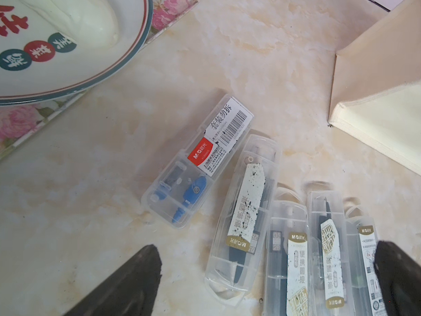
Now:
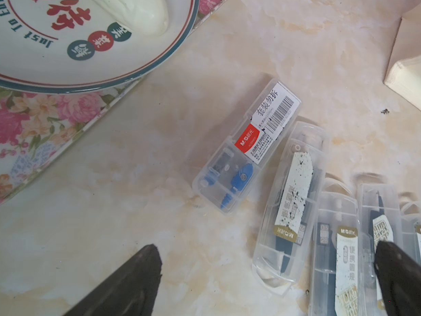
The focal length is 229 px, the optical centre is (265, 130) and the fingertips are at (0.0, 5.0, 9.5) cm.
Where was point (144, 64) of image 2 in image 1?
[90, 77]
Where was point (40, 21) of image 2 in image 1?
out of view
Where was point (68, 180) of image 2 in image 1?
out of view
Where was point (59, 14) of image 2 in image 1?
out of view
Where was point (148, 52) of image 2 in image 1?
[95, 64]
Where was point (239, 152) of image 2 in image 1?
[192, 165]
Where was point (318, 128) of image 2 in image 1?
[270, 141]
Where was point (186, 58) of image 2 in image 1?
[137, 72]
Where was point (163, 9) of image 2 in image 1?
[113, 22]
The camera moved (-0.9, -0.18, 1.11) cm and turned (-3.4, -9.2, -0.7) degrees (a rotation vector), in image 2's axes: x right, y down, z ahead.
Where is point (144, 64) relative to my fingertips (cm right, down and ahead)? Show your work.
Same point in image 1: (90, 77)
Lens distortion: small
With the camera's turn undone = (90, 77) rotated by (3.4, 9.2, 0.7) degrees = (141, 67)
Disparity in x = 141 - 144 = -3 px, too small to triangulate
Depth ≈ 18.6 cm
Right of the camera ≈ -9.8 cm
Down from the camera ≈ -5.0 cm
Offset = (right, down, depth) - fingertips = (-9.8, -5.0, 18.6) - (0.0, 5.0, 9.5) = (-9.8, -10.0, 9.1) cm
Between the fingers? no
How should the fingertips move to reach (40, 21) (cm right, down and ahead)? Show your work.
Same point in image 1: out of view, so can't triangulate
Depth ≈ 18.1 cm
Right of the camera ≈ -17.8 cm
Down from the camera ≈ -8.1 cm
Offset = (right, down, depth) - fingertips = (-17.8, -8.1, 18.1) - (0.0, 5.0, 9.5) = (-17.8, -13.1, 8.6) cm
Between the fingers? no
